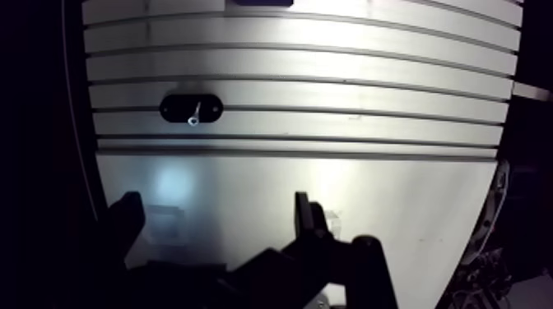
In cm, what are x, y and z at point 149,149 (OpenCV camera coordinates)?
(-21.8, -2.3, 52.6)

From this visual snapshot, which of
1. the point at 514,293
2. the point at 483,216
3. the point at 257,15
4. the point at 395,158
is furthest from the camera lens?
the point at 514,293

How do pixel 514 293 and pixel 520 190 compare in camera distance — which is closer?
pixel 520 190

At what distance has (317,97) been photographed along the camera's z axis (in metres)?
0.494

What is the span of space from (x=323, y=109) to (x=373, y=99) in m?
0.085

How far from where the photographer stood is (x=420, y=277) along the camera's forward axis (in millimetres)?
672

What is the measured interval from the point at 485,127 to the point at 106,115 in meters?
0.712

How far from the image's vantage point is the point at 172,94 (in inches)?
19.02

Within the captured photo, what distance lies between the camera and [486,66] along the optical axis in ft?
1.521

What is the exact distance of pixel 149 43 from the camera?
1.467ft

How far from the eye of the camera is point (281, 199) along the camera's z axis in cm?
56.6

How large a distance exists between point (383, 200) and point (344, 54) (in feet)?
0.922

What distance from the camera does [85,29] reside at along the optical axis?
0.429 m

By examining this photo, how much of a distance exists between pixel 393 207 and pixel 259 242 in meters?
0.273

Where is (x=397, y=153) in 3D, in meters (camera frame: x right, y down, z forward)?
(0.223, -0.018, 0.540)

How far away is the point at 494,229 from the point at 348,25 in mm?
2169

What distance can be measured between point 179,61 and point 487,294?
7.470 ft

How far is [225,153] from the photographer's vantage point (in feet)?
1.737

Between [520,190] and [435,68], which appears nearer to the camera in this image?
[435,68]

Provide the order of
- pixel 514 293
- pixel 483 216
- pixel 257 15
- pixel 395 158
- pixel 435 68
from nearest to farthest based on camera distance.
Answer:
1. pixel 257 15
2. pixel 435 68
3. pixel 395 158
4. pixel 483 216
5. pixel 514 293

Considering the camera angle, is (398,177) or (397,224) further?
(397,224)

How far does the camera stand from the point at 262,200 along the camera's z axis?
56.8 cm

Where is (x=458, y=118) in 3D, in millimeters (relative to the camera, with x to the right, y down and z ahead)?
(347, -83, 513)
